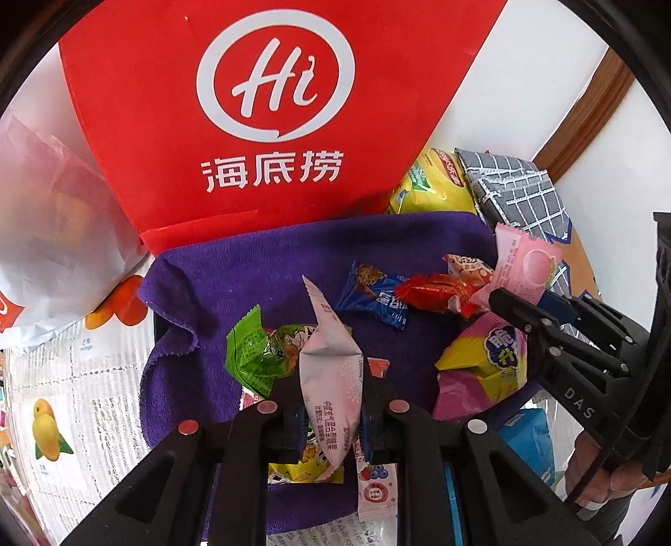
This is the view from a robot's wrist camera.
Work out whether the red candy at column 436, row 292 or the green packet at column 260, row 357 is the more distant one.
red candy

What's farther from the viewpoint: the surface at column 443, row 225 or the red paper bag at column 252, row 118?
surface at column 443, row 225

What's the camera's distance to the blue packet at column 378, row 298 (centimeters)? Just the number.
20.5

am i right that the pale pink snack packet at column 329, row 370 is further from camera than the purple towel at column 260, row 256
No

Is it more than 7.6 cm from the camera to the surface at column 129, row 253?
Yes

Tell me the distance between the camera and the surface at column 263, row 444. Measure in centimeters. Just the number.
6.4

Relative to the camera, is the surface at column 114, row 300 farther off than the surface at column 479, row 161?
No

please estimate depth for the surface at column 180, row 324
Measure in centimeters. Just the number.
15.6

